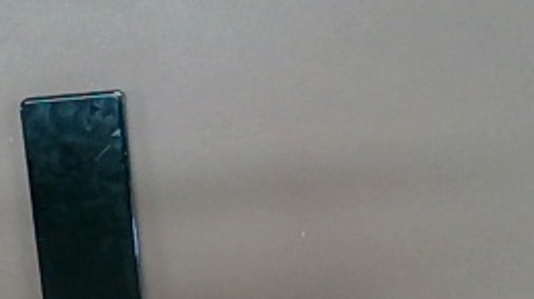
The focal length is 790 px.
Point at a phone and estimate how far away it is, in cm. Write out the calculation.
Location: (78, 200)
Edge pixels: (34, 209), (133, 198)
Span in pixels = √((133 - 34)² + (209 - 198)²) = 100 px
Actual span ≈ 7.1 cm
Depth = focal length · actual span / span in pixels = 790 · 7.1 / 100 = 56.1 cm
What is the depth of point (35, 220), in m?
0.565
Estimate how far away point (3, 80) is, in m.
0.541
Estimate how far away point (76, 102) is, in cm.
54.5
